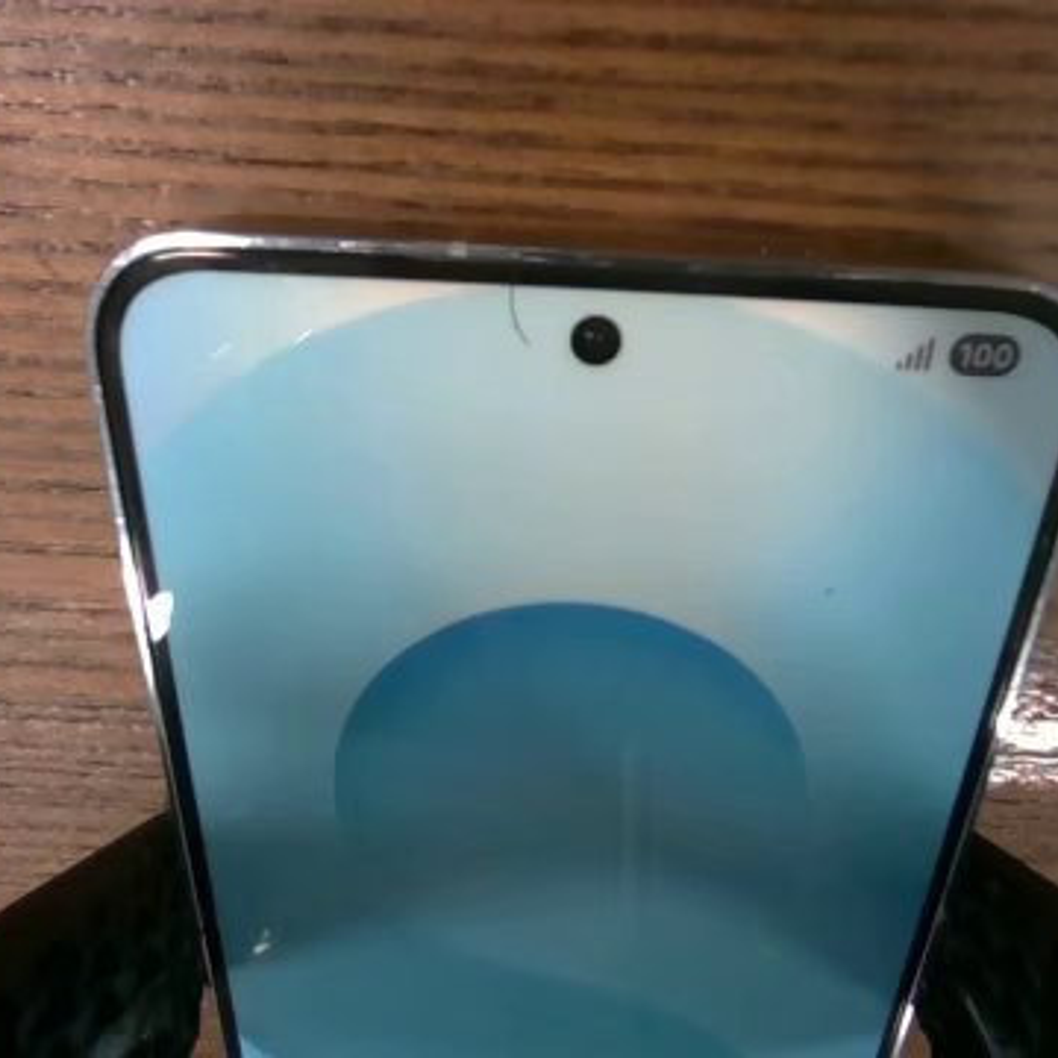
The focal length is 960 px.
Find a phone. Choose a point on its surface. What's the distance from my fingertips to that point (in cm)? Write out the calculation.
Where the fingertips would meet: at (562, 869), depth ≈ 9.5 cm
Phone: at (592, 524), depth ≈ 7.0 cm
Ahead = object depth - fingertip depth = 7.0 - 9.5 = -2.5 cm
Right of the fingertips ≈ 0.2 cm
Down from the fingertips ≈ -3.4 cm
Total distance = √(ahead² + right² + down²) = √((-2.5)² + 0.2² + (-3.4)²) = 4.2 cm
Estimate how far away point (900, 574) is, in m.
0.072
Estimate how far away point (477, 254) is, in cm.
6.4
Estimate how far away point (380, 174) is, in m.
0.068
